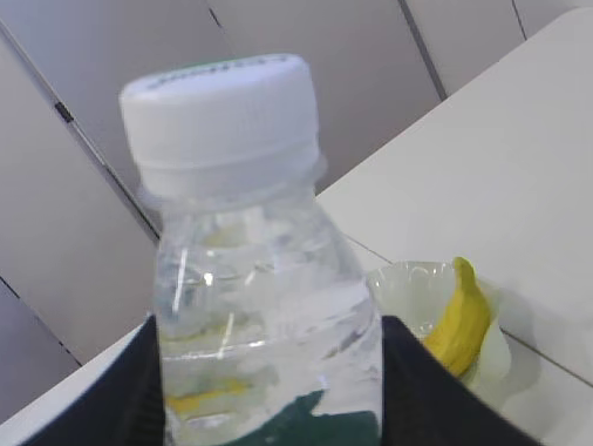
(1) Tell me the distance from the viewpoint to pixel (347, 190). (Unit: cm)
Solution: roughly 91.4 cm
(2) Tell me the distance from the viewpoint to pixel (558, 432). (Unit: cm)
Solution: roughly 44.1 cm
(3) Tell me the distance from the viewpoint to pixel (293, 4). (Unit: cm)
Solution: roughly 141.3 cm
(4) Tell me the distance from the viewpoint to pixel (352, 147). (Unit: cm)
Solution: roughly 158.5 cm
(5) Tell me the distance from the viewpoint to pixel (576, 276). (Unit: cm)
Solution: roughly 55.1 cm
